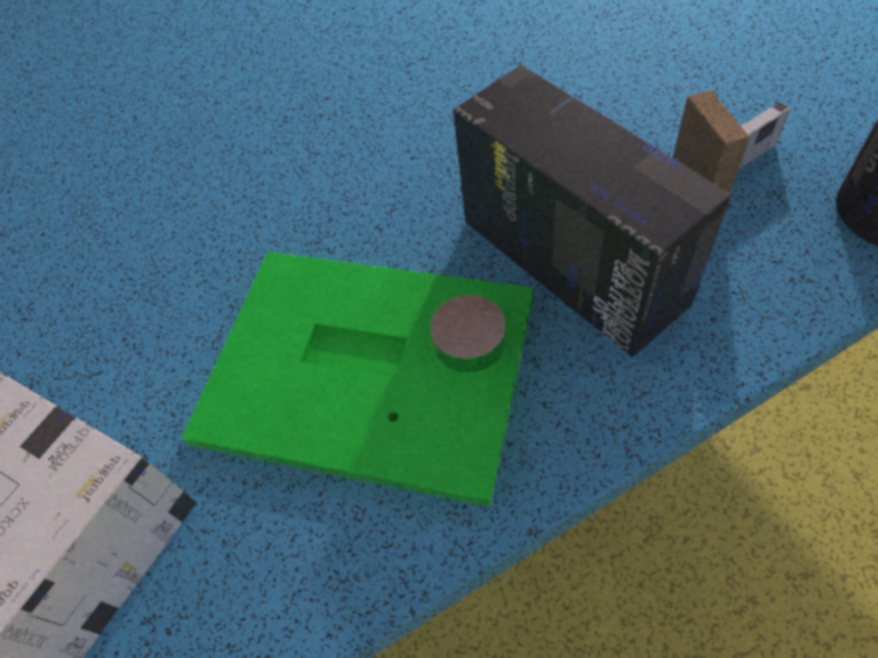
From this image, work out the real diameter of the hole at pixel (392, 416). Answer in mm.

7 millimetres

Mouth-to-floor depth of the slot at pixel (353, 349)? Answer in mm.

7 millimetres

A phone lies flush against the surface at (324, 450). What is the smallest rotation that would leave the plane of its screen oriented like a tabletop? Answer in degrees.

0 degrees

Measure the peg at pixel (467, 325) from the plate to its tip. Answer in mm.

18 millimetres

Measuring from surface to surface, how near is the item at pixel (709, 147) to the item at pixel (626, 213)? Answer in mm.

64 millimetres

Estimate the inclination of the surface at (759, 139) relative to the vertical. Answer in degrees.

0 degrees

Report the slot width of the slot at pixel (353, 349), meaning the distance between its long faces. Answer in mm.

30 millimetres

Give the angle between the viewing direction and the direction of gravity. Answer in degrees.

33 degrees

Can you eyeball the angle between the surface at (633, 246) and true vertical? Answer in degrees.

1 degree

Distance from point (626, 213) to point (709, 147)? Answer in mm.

132 millimetres

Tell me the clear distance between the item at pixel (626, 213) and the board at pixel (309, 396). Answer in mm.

11 millimetres

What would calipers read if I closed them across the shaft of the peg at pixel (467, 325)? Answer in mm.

47 millimetres

